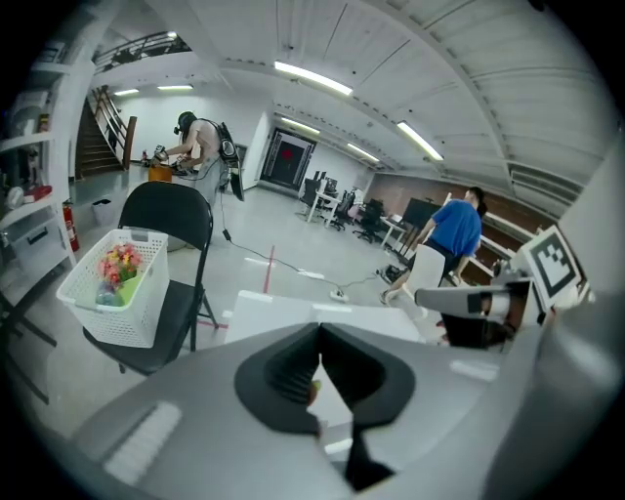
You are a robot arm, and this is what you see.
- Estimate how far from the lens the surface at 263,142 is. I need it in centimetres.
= 400.1
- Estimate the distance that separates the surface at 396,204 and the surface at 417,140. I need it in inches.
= 110.8
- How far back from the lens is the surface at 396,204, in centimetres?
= 463.9
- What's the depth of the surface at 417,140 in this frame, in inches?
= 79.3
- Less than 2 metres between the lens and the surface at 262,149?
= no
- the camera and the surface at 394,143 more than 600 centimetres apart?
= no
